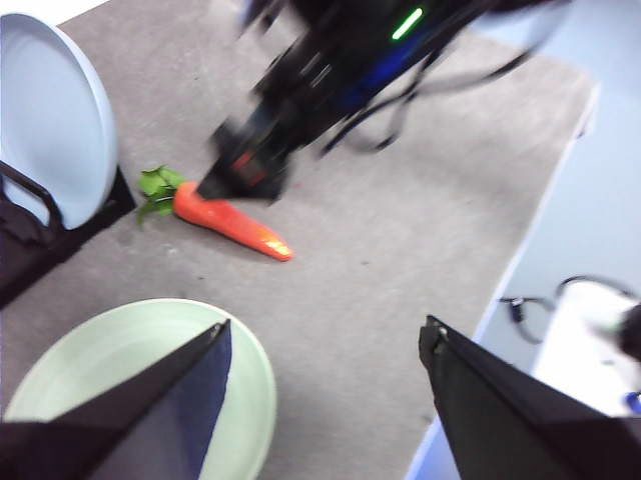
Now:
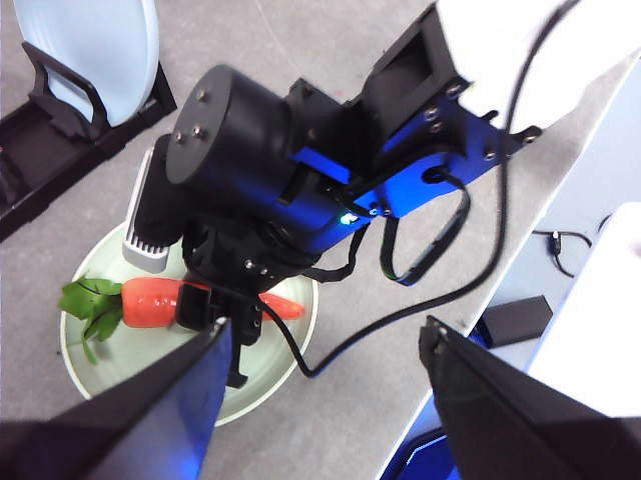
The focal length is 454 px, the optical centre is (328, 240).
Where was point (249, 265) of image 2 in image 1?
hidden
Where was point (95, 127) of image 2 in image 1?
[50, 231]
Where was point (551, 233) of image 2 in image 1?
[513, 300]
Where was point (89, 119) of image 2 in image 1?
[45, 223]
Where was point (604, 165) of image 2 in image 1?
[556, 231]
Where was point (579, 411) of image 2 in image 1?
on the gripper
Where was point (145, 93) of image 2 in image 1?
[104, 194]
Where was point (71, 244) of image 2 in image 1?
[19, 356]
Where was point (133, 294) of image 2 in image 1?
hidden
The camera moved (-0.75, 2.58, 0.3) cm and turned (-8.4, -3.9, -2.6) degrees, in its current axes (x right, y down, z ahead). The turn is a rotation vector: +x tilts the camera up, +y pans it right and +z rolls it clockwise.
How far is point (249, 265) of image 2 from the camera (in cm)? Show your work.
Match in image 1: hidden, so can't triangulate
Estimated depth ~ 25.6 cm
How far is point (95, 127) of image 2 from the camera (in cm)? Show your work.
Match in image 1: (50, 231)
Lens distortion: small
Without the rotation = (50, 231) rotated by (8.4, 3.9, 2.6) degrees = (89, 154)
Parallax in y = 154 - 127 = 27 px
Pixels from centre = 154 - 240 = -86 px
Depth = (focal length * move down - pixels from centre * move ahead) / parallax = (454 * 2.58 - (-86) * 0.3) / 27 = (1171.32 - (-25.8)) / 27 = 1197.12 / 27 = 44.3 cm
